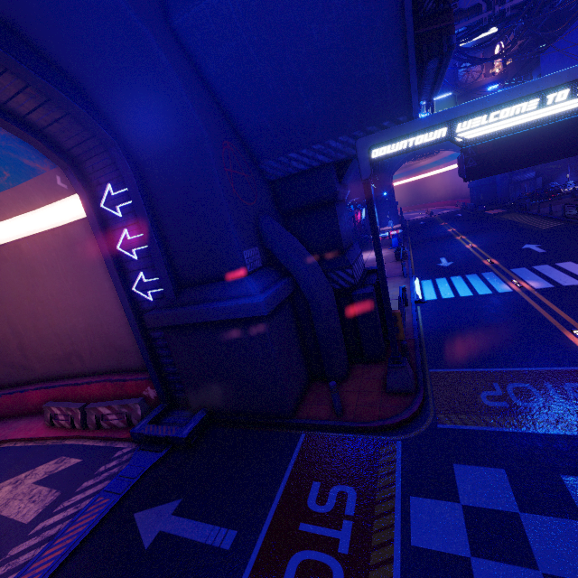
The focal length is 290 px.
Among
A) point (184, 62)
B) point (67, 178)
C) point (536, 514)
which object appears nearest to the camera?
point (536, 514)

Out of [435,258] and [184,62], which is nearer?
[184,62]

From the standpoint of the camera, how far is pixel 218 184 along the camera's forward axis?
775cm

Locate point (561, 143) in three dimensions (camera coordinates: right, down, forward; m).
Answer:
(5.67, -3.04, 6.02)

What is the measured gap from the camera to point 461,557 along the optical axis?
15.6 ft

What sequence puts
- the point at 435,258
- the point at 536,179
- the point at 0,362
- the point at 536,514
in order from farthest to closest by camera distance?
the point at 536,179 > the point at 435,258 > the point at 0,362 > the point at 536,514

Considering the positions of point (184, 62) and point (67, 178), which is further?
point (67, 178)

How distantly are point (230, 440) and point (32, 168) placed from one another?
10.9 meters

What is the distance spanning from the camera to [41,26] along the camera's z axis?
5.97 m

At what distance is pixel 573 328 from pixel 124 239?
1563 centimetres

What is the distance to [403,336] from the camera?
8539 millimetres

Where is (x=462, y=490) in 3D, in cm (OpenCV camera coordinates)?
(348, 404, 578)

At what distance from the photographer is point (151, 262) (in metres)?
9.35

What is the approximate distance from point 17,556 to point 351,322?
10.8 meters

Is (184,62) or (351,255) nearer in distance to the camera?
(184,62)

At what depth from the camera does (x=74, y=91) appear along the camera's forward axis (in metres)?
7.05

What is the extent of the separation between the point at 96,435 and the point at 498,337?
15.2 m

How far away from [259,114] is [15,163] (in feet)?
27.0

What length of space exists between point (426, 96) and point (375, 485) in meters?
12.3

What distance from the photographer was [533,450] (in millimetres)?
6230

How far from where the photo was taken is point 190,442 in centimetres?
891

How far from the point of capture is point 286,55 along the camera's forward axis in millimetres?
7004

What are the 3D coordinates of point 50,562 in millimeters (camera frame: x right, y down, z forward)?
(-5247, 6001, 6348)
